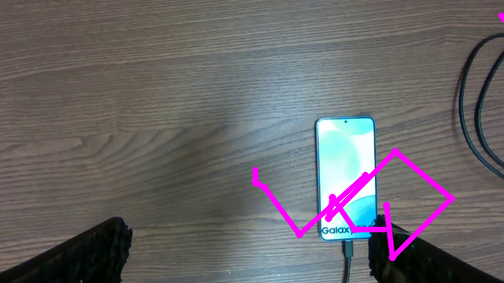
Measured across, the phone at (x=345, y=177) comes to 7.3 centimetres.
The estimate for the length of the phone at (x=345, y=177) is 15.6 centimetres.
